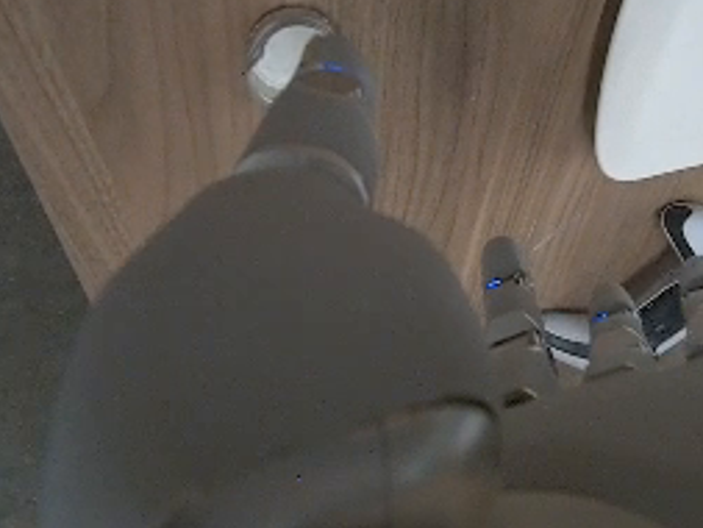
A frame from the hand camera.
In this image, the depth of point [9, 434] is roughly nine hundred eleven millimetres.
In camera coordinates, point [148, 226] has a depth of three hundred fourteen millimetres.
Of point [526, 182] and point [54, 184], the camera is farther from point [526, 182].
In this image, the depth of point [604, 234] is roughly three hundred ninety-six millimetres.
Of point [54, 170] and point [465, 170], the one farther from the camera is point [465, 170].
